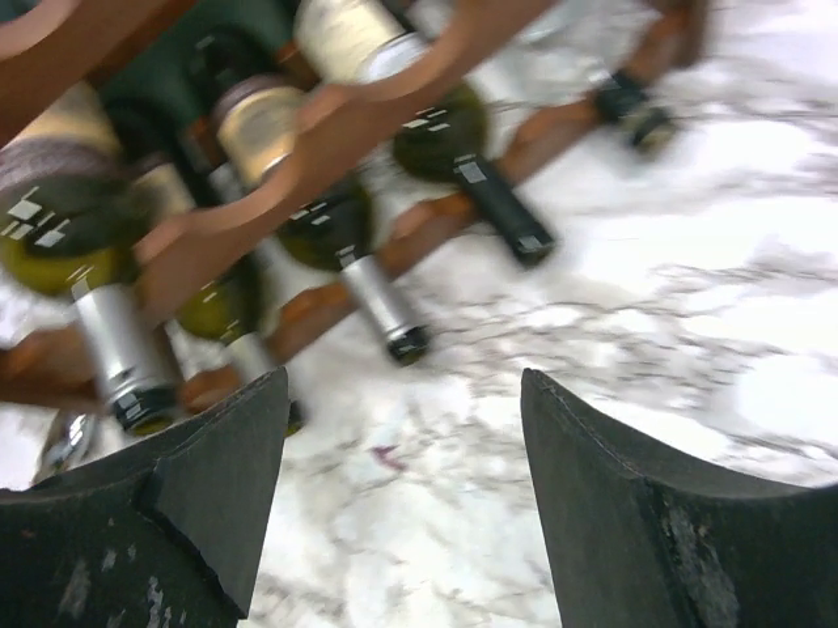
Tell me the distance from the viewpoint to the olive wine bottle at pixel (354, 39). (Unit: cm)
=> 32.6cm
Is the olive wine bottle at pixel (354, 39) left or right of the gripper, and by how much (cm)?
=> left 3.7cm
would 4.8cm of forward travel leave the gripper short of the wine rack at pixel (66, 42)
Reply YES or NO.
=> YES
distance left right from fingers to the wine rack (cm)?
=> left 10.2cm
